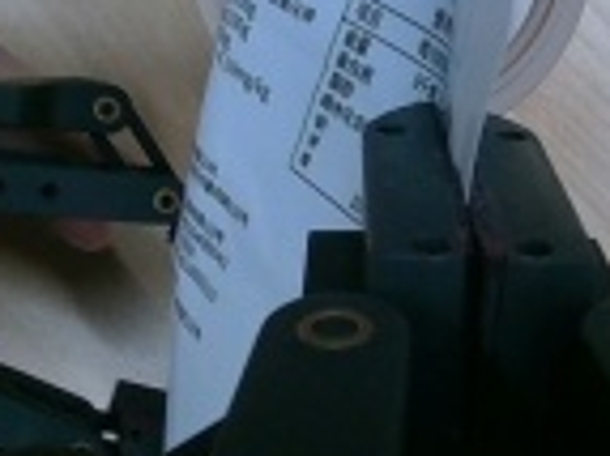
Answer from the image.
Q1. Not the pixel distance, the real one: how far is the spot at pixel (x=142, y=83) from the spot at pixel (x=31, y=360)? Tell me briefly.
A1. Roughly 8.7 centimeters in a straight line.

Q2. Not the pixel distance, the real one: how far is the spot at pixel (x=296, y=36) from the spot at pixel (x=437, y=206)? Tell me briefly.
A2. Roughly 5.3 centimeters in a straight line.

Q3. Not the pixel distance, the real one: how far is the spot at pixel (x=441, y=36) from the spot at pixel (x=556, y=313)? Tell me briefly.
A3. Roughly 5.5 centimeters in a straight line.

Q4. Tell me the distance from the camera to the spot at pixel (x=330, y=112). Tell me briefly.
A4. Around 13.6 centimeters.

